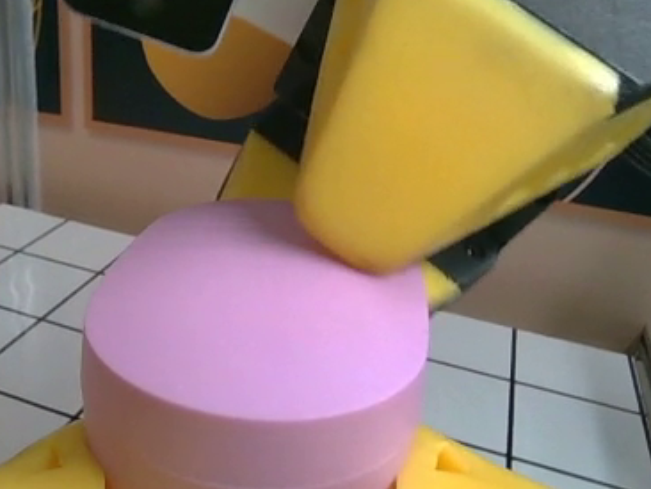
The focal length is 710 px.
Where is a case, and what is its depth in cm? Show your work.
Location: (260, 372)
Endpoints: (82, 364), (419, 408)
Span in the image = √((419 − 82)² + (408 − 364)²) = 340 px
Physical span ≈ 3.6 cm
Distance = focal length × physical span ÷ span in the image = 710 × 3.6 ÷ 340 = 7.5 cm
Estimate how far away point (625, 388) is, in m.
0.59
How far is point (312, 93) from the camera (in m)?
0.17
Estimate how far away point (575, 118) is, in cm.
8.3
